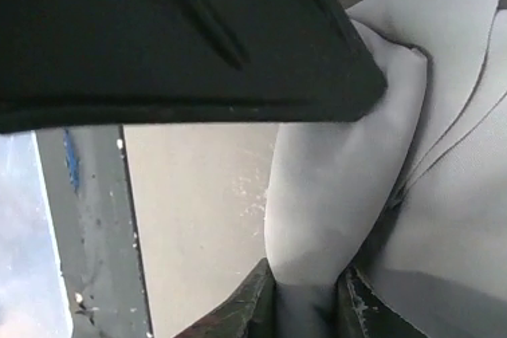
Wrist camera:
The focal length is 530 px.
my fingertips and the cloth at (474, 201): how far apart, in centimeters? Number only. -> 5.4
